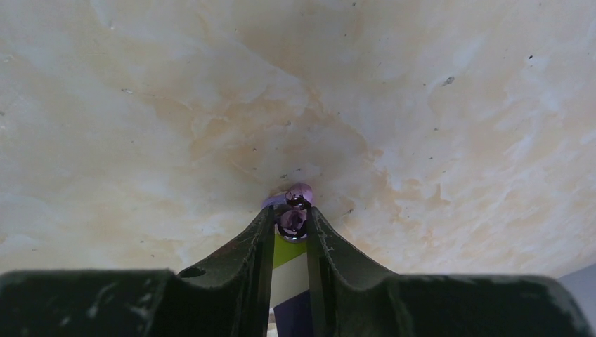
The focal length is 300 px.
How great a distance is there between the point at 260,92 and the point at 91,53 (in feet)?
0.17

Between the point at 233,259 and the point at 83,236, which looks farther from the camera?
the point at 83,236

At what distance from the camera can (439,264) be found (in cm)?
26.0

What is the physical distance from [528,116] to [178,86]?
172mm

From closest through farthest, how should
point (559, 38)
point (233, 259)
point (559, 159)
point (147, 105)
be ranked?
point (233, 259)
point (147, 105)
point (559, 38)
point (559, 159)

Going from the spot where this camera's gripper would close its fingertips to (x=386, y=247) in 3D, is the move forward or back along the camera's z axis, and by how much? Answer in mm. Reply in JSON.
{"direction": "forward", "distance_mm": 66}

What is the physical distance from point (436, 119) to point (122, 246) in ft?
0.53

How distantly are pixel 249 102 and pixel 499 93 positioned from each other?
118 mm

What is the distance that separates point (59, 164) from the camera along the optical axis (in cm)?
11.0

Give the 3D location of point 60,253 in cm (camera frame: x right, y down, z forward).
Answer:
(-11.0, 3.8, 13.9)

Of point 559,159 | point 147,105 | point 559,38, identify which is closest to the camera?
point 147,105

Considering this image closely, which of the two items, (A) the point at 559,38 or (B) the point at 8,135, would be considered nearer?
(B) the point at 8,135

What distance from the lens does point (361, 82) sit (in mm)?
120

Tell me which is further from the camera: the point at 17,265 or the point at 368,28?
the point at 17,265

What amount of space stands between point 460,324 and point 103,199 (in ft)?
0.45

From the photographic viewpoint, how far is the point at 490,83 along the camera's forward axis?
0.450ft

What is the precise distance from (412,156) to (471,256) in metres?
0.17

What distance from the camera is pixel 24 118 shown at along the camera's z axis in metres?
0.10

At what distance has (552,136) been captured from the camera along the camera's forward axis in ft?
0.58

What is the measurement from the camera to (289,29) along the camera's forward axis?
3.90 inches

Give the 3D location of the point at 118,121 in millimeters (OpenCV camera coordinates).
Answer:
(-62, -17, 105)

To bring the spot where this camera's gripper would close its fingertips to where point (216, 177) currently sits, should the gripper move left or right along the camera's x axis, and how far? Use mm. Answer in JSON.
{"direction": "left", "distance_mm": 32}

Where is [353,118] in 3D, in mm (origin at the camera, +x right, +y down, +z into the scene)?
(24, -22, 131)

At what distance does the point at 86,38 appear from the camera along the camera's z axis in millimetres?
86

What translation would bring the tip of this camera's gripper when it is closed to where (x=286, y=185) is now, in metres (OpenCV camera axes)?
(-0.002, -0.013, -0.002)

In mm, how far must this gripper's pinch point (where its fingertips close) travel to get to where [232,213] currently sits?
29

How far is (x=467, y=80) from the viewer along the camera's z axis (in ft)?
0.44
